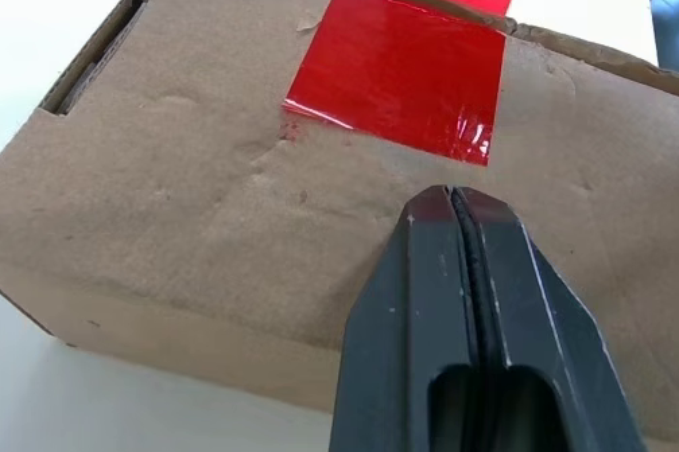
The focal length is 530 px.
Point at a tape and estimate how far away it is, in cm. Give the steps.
Location: (400, 71)
Endpoints: (311, 42), (497, 99)
Size in the image = √((497 − 311)² + (99 − 42)²) = 195 px
Real size ≈ 4.5 cm
Distance from the camera = focal length × real size / size in the image = 530 × 4.5 / 195 = 12.2 cm
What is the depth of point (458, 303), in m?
0.065
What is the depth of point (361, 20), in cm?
12.8
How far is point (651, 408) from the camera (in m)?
0.097
